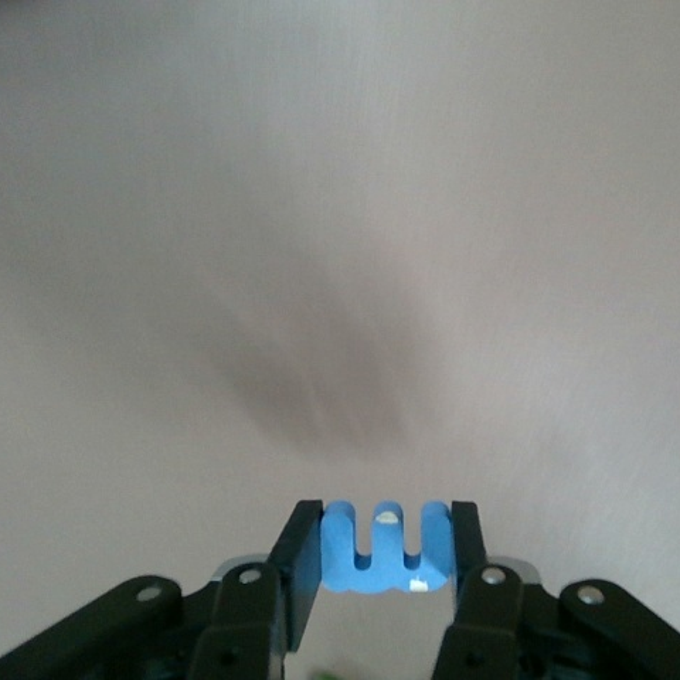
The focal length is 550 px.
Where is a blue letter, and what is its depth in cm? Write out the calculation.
Pixel: (384, 550)
Edges: (388, 502), (388, 590)
Apparent size = 590 - 502 = 88 px
True size ~ 2.3 cm
Depth = focal length * true size / apparent size = 550 * 2.3 / 88 = 14.4 cm
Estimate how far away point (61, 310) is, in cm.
19.8
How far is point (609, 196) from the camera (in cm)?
19.7
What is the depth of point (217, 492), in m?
0.21
